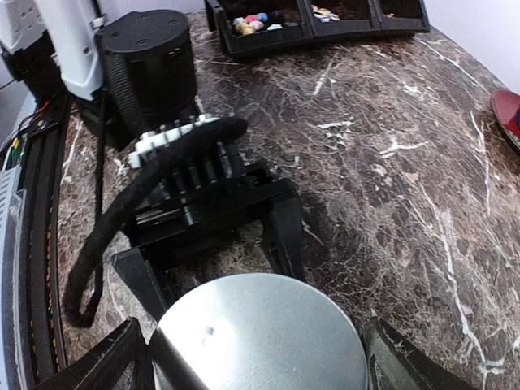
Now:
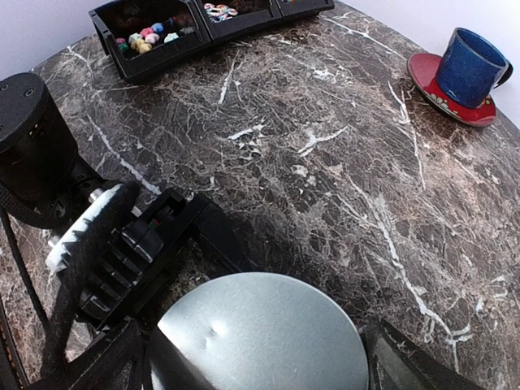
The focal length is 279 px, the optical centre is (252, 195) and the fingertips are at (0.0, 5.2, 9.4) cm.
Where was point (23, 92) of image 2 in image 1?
[167, 21]
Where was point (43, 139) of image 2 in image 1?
[170, 69]
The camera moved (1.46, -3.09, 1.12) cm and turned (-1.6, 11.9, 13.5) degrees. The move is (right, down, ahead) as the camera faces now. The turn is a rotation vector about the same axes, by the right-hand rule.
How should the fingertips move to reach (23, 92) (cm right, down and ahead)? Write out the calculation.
Same point in image 1: (167, 21)
Lens distortion: large, but it has little effect on this depth
Corrected for the turn = (167, 21) rotated by (1.6, -11.9, -13.5) degrees = (50, 25)
Parallax in y = 25 - 92 = -67 px
Pixels from centre = 25 - 195 = -170 px
Depth = (focal length * move down - pixels from centre * move ahead) / parallax = (279 * (-3.09) - (-170) * 1.12) / (-67) = (-862.11 - (-190.4)) / (-67) = -671.71 / (-67) = 10.0 cm
Right of the camera ≈ -11.5 cm
Down from the camera ≈ -5.2 cm
Offset = (right, down, depth) - fingertips = (-11.5, -5.2, 10.0) - (0.0, 5.2, 9.4) = (-11.5, -10.4, 0.6) cm
Between the fingers? no
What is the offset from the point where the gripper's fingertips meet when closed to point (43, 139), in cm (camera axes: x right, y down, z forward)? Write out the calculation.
Same point in image 1: (170, 69)
Lens distortion: large, but it has little effect on this depth
Corrected for the turn = (170, 69) rotated by (1.6, -11.9, -13.5) degrees = (68, 79)
Parallax in y = 79 - 139 = -60 px
Pixels from centre = 79 - 195 = -116 px
Depth = (focal length * move down - pixels from centre * move ahead) / parallax = (279 * (-3.09) - (-116) * 1.12) / (-60) = (-862.11 - (-129.92)) / (-60) = -732.19 / (-60) = 12.2 cm
Right of the camera ≈ -11.5 cm
Down from the camera ≈ -3.1 cm
Offset = (right, down, depth) - fingertips = (-11.5, -3.1, 12.2) - (0.0, 5.2, 9.4) = (-11.5, -8.3, 2.8) cm
Between the fingers? no
